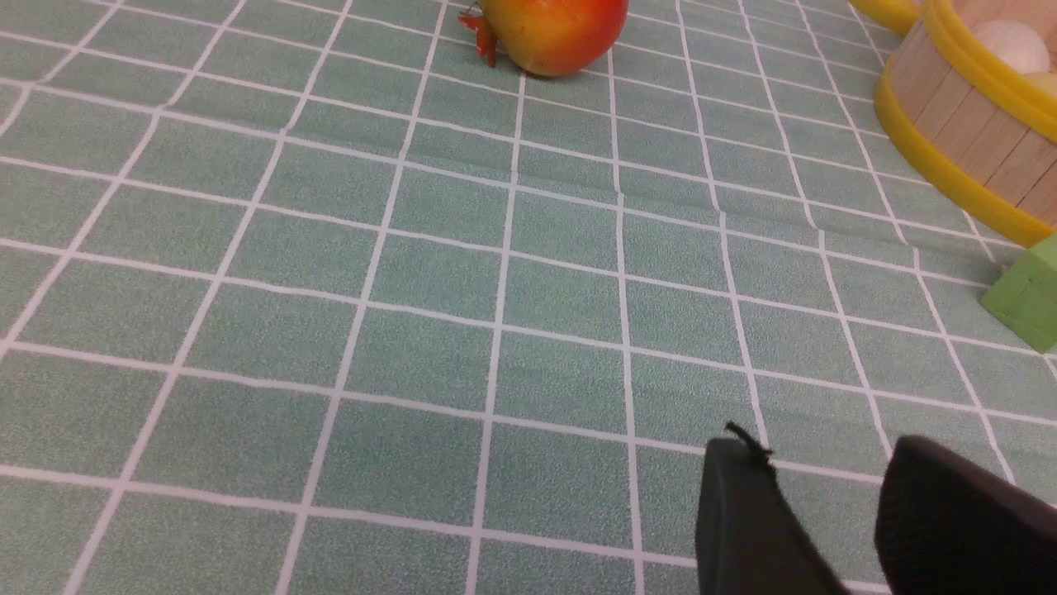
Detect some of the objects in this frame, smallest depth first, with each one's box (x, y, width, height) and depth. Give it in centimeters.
- green block: [980, 235, 77, 118], 33.0 cm
- yellow-rimmed basket: [875, 0, 182, 247], 38.5 cm
- white egg: [972, 20, 78, 54], 40.7 cm

